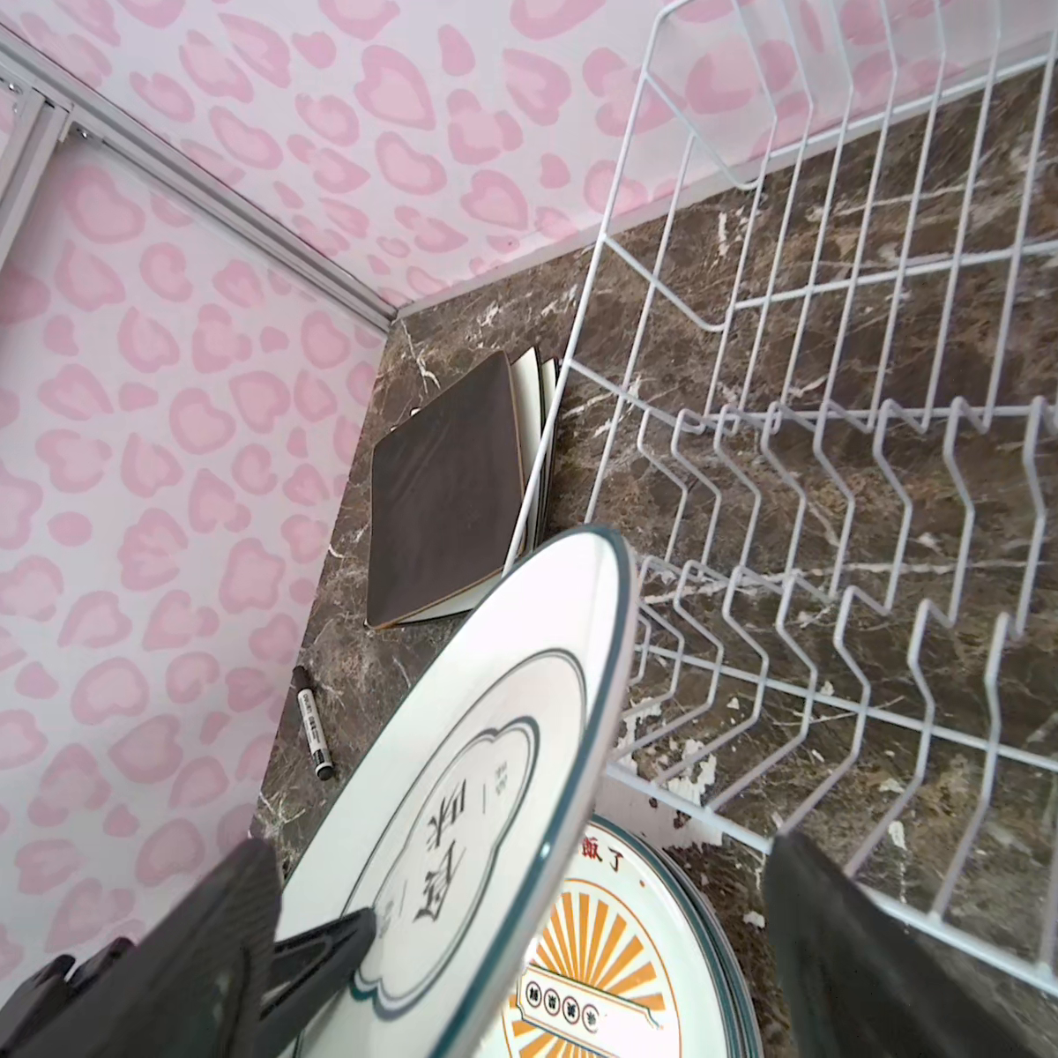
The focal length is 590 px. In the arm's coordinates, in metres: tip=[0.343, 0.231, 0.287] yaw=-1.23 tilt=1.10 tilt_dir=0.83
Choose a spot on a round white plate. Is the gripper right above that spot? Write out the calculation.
Round white plate: pixel (448, 839)
Going straight down, the gripper lands at: (565, 865)
Offset right in the picture: about -0.072 m
Offset up in the picture: about 0.003 m
Picture right, in the arm's axes = (cos(yaw), sin(yaw)) = (cos(-1.23), sin(-1.23)) = (0.334, -0.942)
Picture up, in the arm's axes = (-sin(yaw), cos(yaw)) = (0.942, 0.334)
Move = offset right * picture right + offset up * picture up = -0.072 * (0.334, -0.942) + 0.003 * (0.942, 0.334) = (-0.021, 0.069) m
Goal = tip + move = (0.343, 0.231) + (-0.021, 0.069) = (0.322, 0.300) m
Distance to move = sqrt((-0.021)^2 + 0.069^2) = 0.072 m
Lined up (within 0.02 m)? 0.072 >= 0.02, so no
